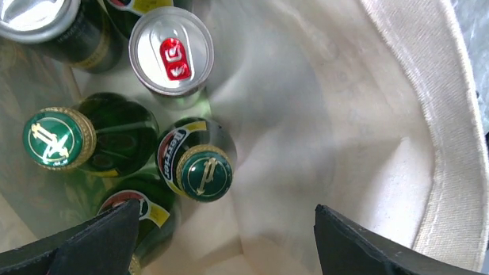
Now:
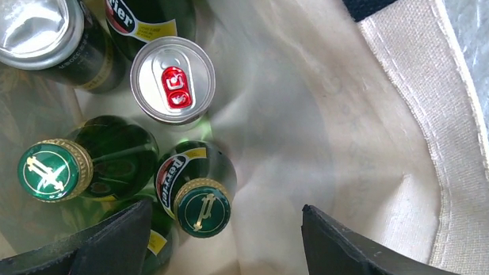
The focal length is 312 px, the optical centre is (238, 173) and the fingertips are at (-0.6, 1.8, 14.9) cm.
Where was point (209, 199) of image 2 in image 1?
[211, 163]
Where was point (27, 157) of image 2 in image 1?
[31, 124]
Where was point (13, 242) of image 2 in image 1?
[21, 214]
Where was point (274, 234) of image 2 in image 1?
[274, 206]
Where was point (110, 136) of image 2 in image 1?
[111, 111]
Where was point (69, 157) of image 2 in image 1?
[73, 124]
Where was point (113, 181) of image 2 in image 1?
[115, 155]
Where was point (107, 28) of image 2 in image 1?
[103, 5]
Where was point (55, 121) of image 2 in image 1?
[54, 101]
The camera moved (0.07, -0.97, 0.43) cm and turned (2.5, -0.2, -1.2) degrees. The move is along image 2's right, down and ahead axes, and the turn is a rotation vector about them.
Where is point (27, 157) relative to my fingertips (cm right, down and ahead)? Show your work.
Match in image 1: (31, 124)
Lens distortion: small
Corrected for the turn = (31, 124) rotated by (-2.5, 0.2, 1.2) degrees = (35, 134)
Parallax in y = 134 - 157 = -23 px
Pixels from centre = 134 - 173 = -39 px
Depth = (focal length * move down - pixels from centre * move ahead) / parallax = (312 * (-0.97) - (-39) * 0.43) / (-23) = (-302.64 - (-16.77)) / (-23) = -285.87 / (-23) = 12.4 cm
Right of the camera = (x - centre x) * depth / focal length = (27 - 238) * 12.4 / 312 = -8.4 cm
Down from the camera = (y - centre y) * depth / focal length = (157 - 173) * 12.4 / 312 = -0.6 cm
From the fingertips = (right, down, depth) - fingertips = (-8.4, -0.6, 12.4) - (-0.6, 1.8, 14.9) = (-7.8, -2.4, -2.5) cm
Between the fingers? no
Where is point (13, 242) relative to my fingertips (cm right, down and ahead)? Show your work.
Match in image 1: (21, 214)
Lens distortion: small
Corrected for the turn = (21, 214) rotated by (-2.5, 0.2, 1.2) degrees = (20, 223)
Parallax in y = 223 - 242 = -19 px
Pixels from centre = 223 - 173 = 50 px
Depth = (focal length * move down - pixels from centre * move ahead) / parallax = (312 * (-0.97) - 50 * 0.43) / (-19) = (-302.64 - 21.5) / (-19) = -324.14 / (-19) = 17.1 cm
Right of the camera ≈ -12.5 cm
Down from the camera ≈ 3.8 cm
From the fingertips = (right, down, depth) - fingertips = (-12.5, 3.8, 17.1) - (-0.6, 1.8, 14.9) = (-11.9, 2.0, 2.2) cm
Between the fingers? no
